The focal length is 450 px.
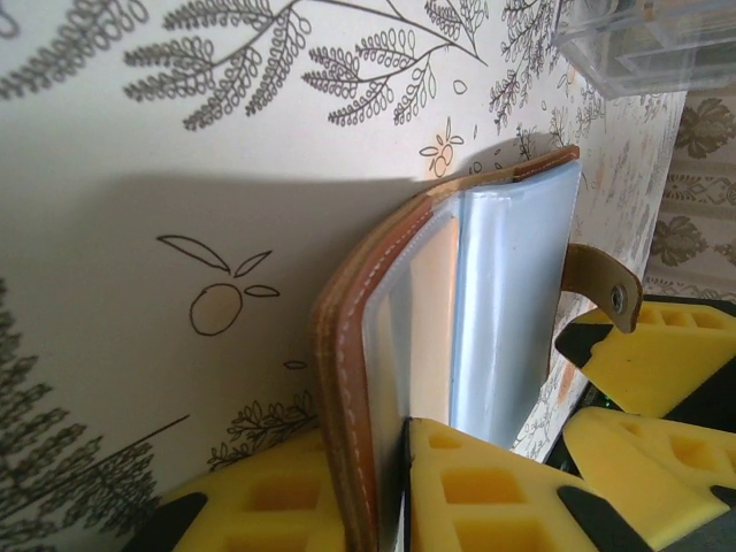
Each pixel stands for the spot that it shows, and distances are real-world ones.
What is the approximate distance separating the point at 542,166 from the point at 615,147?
0.152 meters

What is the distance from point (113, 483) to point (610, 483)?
0.428 ft

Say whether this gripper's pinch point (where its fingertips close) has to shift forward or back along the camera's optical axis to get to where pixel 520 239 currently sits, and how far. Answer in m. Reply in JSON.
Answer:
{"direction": "forward", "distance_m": 0.033}

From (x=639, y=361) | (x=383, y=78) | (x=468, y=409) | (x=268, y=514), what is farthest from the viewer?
(x=639, y=361)

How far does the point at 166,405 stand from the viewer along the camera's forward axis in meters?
0.061

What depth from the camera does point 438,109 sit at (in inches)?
3.89

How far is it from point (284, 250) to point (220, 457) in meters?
0.035

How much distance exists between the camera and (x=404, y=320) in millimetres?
85

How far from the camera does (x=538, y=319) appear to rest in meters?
0.159

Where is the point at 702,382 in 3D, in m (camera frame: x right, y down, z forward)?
(0.125, 0.040, 0.168)

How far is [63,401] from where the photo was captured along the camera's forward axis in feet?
0.166

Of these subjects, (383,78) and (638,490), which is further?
(638,490)

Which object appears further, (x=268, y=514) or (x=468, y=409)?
(x=468, y=409)

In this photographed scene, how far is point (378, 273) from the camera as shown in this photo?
71mm

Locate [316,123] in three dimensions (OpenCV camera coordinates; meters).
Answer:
(-0.009, -0.024, 0.071)

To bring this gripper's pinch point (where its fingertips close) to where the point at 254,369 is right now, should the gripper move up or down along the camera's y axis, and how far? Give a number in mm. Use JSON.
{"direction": "up", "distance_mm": 19}

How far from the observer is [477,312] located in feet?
0.403

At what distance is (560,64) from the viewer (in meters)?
0.154

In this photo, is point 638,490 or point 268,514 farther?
point 638,490

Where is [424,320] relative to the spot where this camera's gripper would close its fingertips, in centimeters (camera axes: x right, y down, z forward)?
(1.0, -2.5, 0.4)

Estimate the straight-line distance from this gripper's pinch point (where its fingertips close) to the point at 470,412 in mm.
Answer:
51

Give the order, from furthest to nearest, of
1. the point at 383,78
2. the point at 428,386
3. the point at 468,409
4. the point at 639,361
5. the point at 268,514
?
1. the point at 639,361
2. the point at 468,409
3. the point at 428,386
4. the point at 383,78
5. the point at 268,514

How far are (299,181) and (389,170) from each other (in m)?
0.024

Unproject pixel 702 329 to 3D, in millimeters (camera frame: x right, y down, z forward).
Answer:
(120, 19, 162)

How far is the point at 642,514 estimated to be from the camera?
0.123 meters

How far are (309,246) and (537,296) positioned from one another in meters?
0.101

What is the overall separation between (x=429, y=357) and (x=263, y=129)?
0.063 metres
